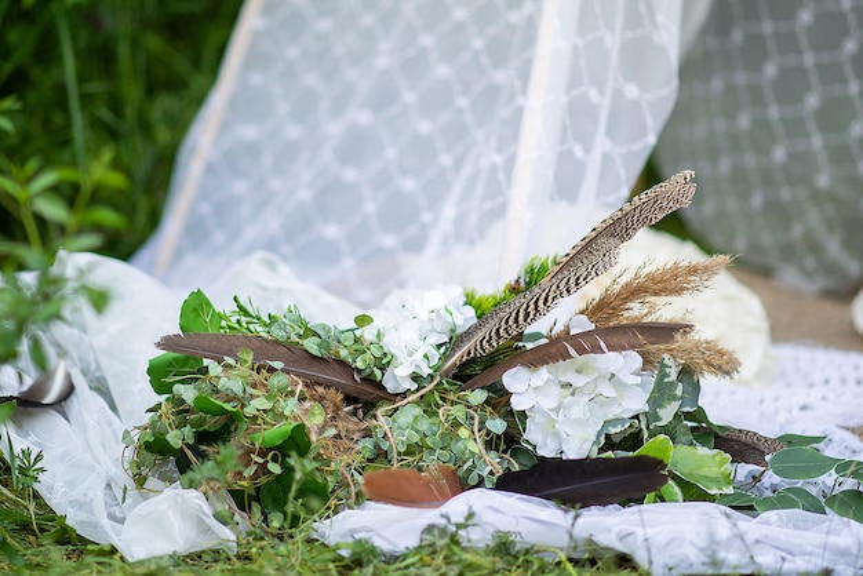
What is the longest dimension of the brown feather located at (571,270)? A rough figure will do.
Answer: 0.3 m
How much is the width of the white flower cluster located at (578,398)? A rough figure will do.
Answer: 0.1 m
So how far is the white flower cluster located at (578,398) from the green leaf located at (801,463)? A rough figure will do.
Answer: 0.2 m
